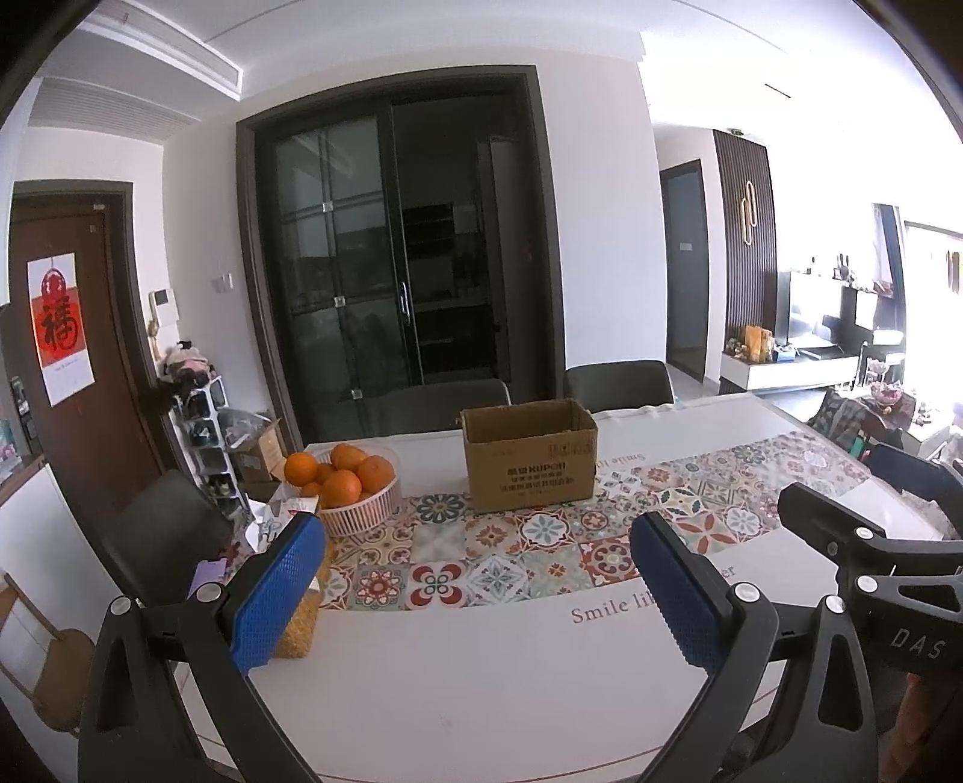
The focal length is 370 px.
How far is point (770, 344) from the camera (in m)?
2.290
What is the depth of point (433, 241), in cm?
181.7
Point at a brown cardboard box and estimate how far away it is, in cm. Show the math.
Pixel: (533, 452)
Edges: (466, 462), (596, 447)
Span in pixels = sqrt((596 - 466)^2 + (462 - 447)^2) = 131 px
True span: about 23.0 cm
Distance = focal length * true span / span in pixels = 370 * 23.0 / 131 = 65.0 cm
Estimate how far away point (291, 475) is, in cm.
68.0
